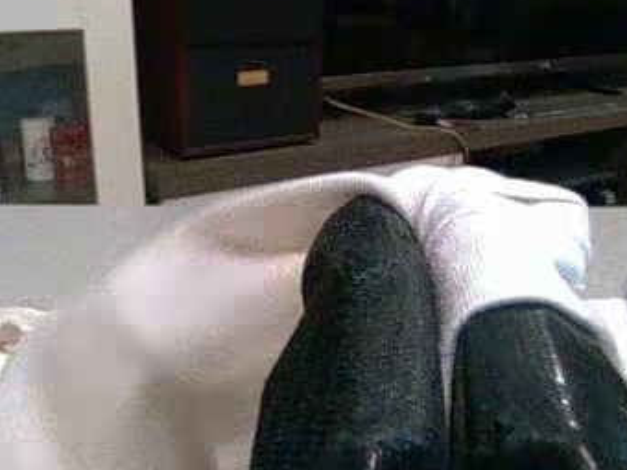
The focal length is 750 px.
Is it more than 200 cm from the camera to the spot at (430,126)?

No

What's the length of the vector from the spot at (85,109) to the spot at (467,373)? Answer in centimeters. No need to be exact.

The vector from the spot at (85,109) to the spot at (467,373) has a length of 95 cm.

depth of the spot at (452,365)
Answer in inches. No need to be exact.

Looking through the camera, the spot at (452,365) is about 3 in away.

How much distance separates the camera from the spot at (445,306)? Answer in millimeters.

Along the camera's viewing axis, the spot at (445,306) is 75 mm out.

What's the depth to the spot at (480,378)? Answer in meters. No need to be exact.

Looking through the camera, the spot at (480,378) is about 0.07 m away.

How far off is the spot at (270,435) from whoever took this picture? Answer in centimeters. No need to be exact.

The camera sees the spot at (270,435) at a depth of 7 cm.

